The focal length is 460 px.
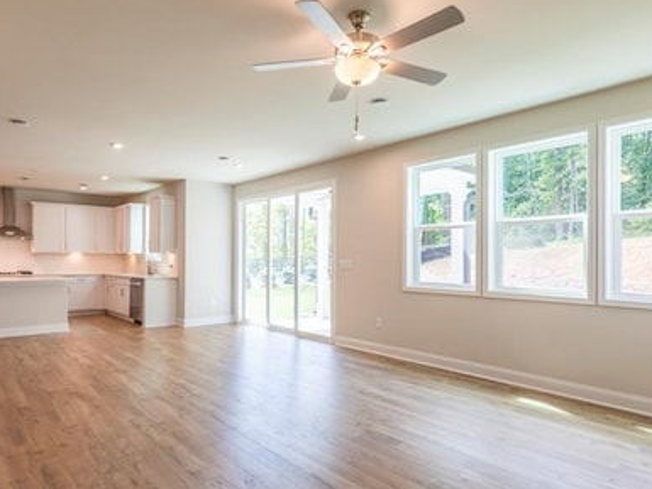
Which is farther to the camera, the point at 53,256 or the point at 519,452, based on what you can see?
the point at 53,256

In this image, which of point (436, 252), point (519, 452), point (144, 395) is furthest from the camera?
point (436, 252)

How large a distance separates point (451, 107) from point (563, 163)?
1.14 m

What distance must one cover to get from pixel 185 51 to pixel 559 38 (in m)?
2.40

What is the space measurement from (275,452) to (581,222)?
326cm

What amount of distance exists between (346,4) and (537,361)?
354cm

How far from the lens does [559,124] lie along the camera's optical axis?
167 inches

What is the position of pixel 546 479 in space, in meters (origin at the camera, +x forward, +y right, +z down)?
(2.64, 1.21, 1.31)

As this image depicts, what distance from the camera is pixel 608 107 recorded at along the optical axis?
156 inches

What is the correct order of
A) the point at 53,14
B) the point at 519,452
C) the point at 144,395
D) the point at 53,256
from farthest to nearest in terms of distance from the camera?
the point at 53,256 → the point at 144,395 → the point at 519,452 → the point at 53,14

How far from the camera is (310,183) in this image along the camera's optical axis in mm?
6791

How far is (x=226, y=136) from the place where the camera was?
507cm

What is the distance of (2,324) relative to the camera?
6397mm

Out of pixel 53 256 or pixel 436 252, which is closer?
pixel 436 252

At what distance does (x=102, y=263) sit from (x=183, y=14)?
8.62 metres

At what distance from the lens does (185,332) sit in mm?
7128

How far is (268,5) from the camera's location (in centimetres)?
247

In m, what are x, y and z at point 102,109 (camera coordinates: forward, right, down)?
(4.09, -2.08, -1.25)

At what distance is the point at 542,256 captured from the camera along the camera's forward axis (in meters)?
4.46

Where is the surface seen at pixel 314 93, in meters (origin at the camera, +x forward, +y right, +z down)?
(3.81, -0.11, -1.26)

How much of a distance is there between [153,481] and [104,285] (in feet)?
25.8

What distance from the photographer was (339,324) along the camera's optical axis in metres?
6.31
